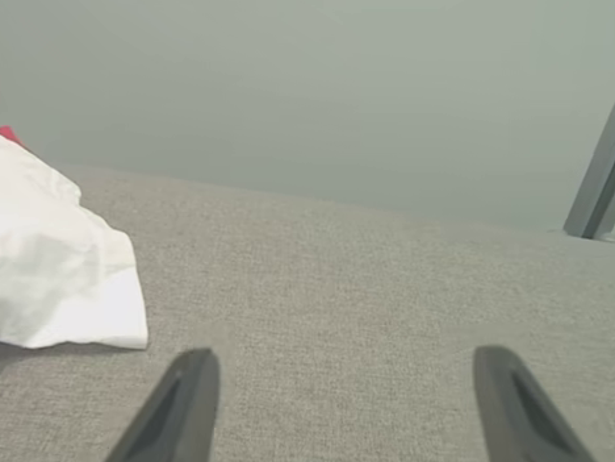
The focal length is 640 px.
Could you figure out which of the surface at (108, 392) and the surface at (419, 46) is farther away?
surface at (419, 46)

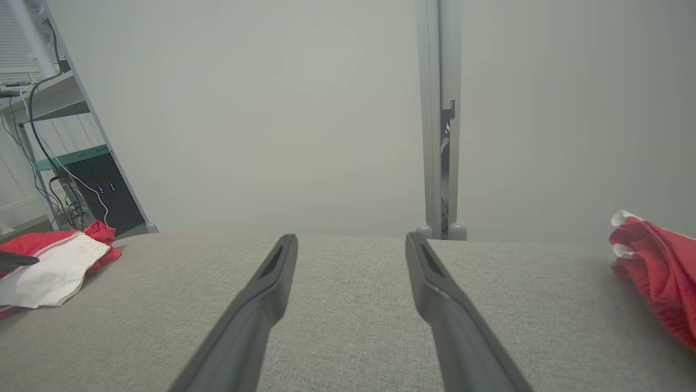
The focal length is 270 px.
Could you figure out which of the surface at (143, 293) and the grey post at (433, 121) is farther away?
grey post at (433, 121)

